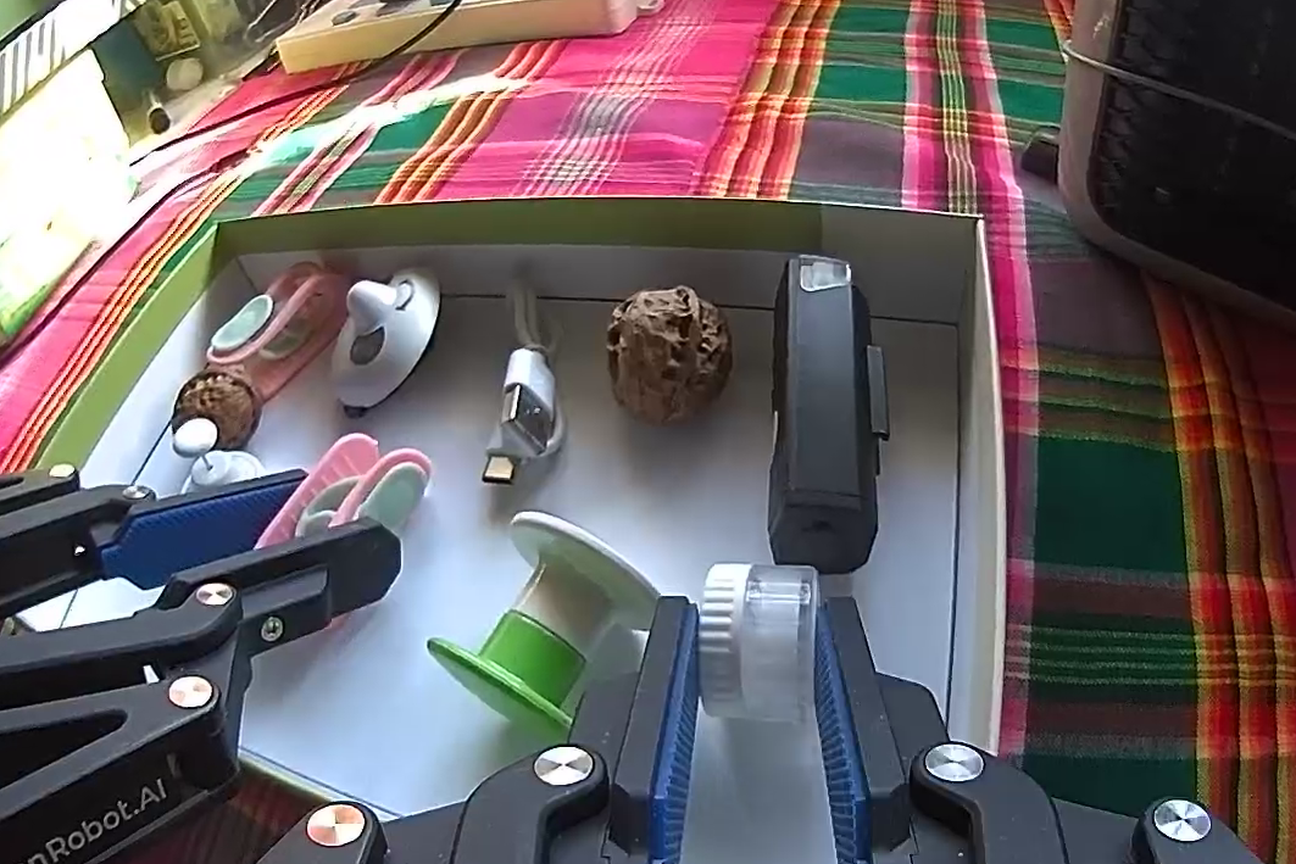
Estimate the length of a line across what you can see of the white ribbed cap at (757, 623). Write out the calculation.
Physical size ≈ 2.7 cm
Edge pixels: (752, 722), (761, 565)
Size in the image = √((761 - 752)² + (722 - 565)²) = 157 px
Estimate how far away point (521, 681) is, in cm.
10.7
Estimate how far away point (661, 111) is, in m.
0.272
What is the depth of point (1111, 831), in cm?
6.7
